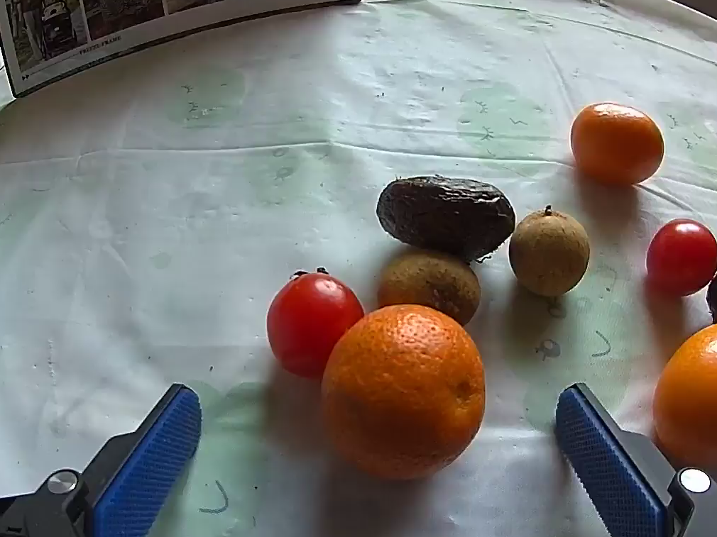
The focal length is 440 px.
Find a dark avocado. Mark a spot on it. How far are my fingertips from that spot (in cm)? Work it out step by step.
Where the fingertips would meet: at (374, 382), depth ≈ 13.1 cm
Dark avocado: at (460, 217), depth ≈ 11.9 cm
Forward = object depth − fingertip depth = 11.9 − 13.1 = -1.2 cm
Right of the fingertips ≈ 2.4 cm
Down from the fingertips ≈ -4.9 cm
Total distance = √(forward² + right² + down²) = √((-1.2)² + 2.4² + (-4.9)²) = 5.6 cm
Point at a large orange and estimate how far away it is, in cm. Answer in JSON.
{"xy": [401, 386], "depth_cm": 8.2}
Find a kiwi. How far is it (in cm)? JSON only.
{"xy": [547, 242], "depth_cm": 12.3}
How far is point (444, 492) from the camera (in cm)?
10.0
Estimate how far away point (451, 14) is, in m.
0.270
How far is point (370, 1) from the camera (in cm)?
28.9
